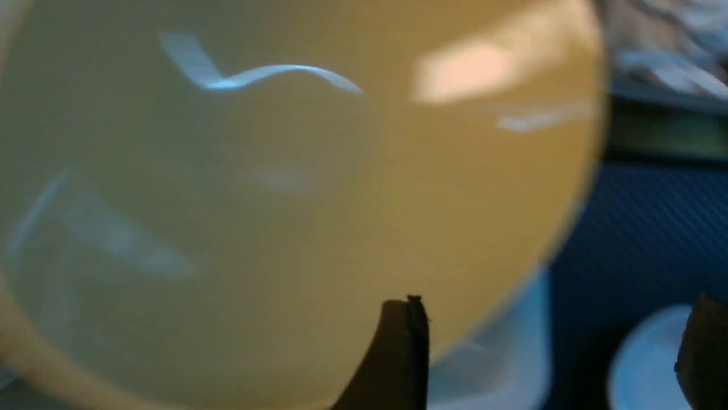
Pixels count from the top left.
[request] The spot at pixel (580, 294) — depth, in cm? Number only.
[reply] 41.3
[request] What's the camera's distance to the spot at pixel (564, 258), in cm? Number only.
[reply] 41.8
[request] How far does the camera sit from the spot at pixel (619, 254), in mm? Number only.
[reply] 428
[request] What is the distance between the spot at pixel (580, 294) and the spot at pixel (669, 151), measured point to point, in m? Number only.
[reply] 0.152
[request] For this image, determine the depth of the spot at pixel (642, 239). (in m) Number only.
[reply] 0.436
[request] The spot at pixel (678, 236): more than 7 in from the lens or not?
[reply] Yes.
